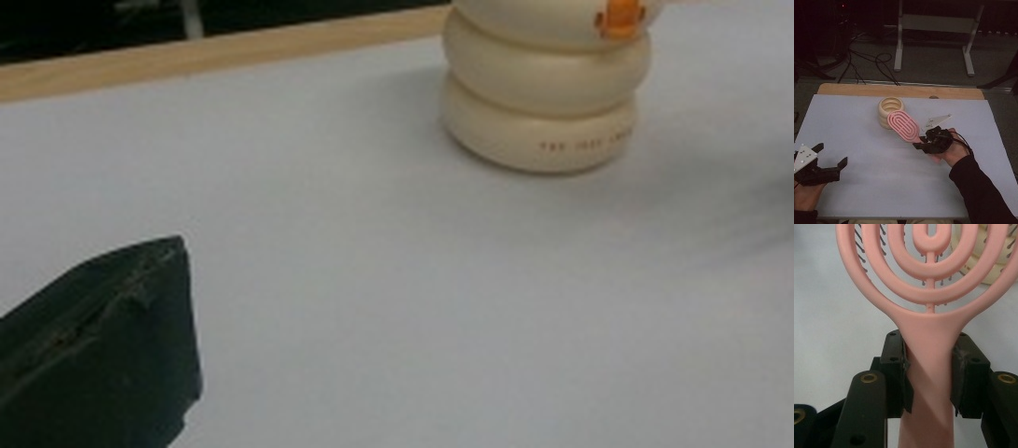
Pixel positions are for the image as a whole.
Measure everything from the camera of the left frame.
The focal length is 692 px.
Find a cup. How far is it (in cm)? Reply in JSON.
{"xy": [553, 43], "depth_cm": 29.5}
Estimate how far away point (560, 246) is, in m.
0.301
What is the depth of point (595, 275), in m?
0.287
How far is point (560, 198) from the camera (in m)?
0.329
